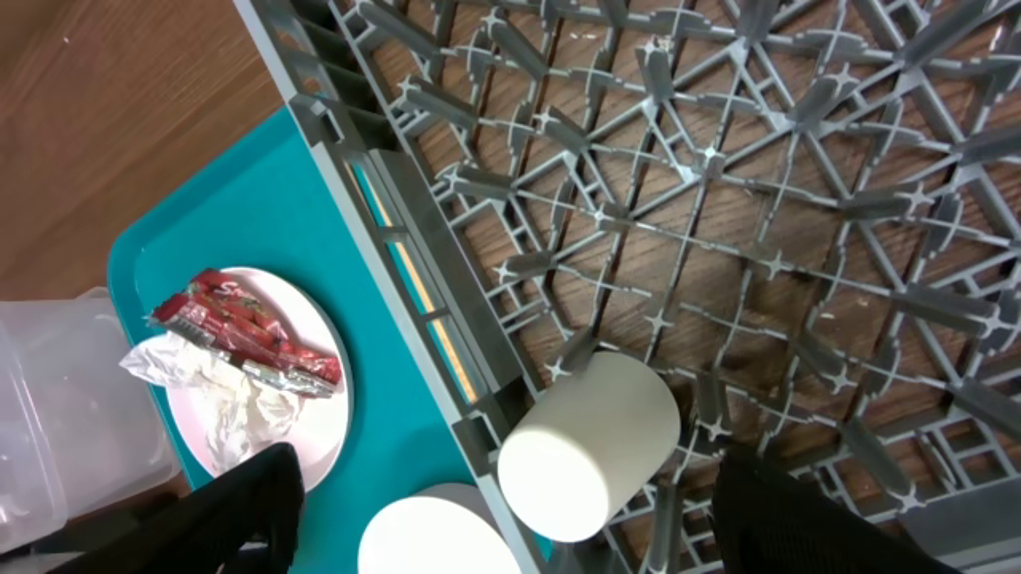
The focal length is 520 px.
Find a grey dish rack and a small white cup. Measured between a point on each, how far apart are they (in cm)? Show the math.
Grey dish rack: at (766, 176), depth ≈ 28.0 cm
Small white cup: at (591, 447), depth ≈ 22.5 cm
Difference in the image plane ≈ 16.7 cm
Depth difference = 28.0 − 22.5 = 5.5 cm
Distance = √(difference in the image plane² + depth difference²) = √(16.7² + 5.5²) = 17.6 cm
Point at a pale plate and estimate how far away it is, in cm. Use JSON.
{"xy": [303, 423], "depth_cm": 40.7}
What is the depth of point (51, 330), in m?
0.408
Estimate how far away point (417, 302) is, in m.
0.275
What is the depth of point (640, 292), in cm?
31.1
